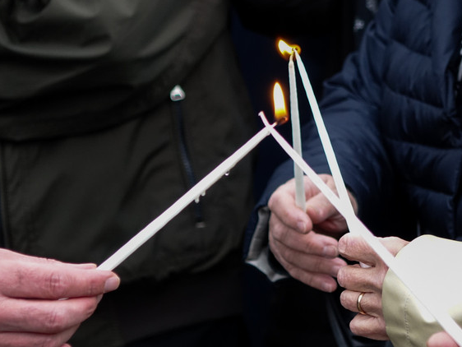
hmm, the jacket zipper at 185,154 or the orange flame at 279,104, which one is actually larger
jacket zipper

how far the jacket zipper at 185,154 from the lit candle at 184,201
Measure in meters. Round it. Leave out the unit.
0.34

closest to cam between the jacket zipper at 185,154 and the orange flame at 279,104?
orange flame

